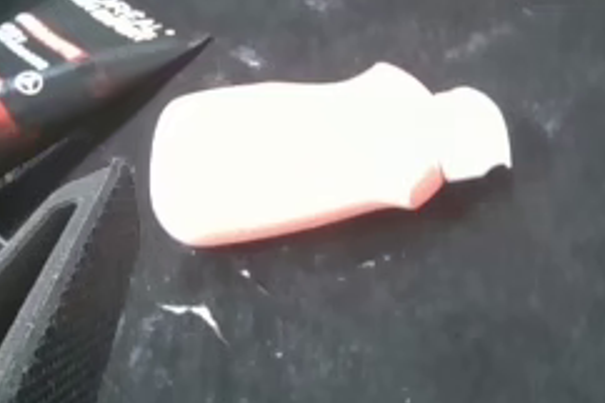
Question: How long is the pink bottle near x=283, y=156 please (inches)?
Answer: I'd guess 4.6 in.

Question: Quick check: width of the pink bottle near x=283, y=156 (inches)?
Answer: The pink bottle near x=283, y=156: about 1.8 in.

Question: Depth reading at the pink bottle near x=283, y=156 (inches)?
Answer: Roughly 10.2 in.

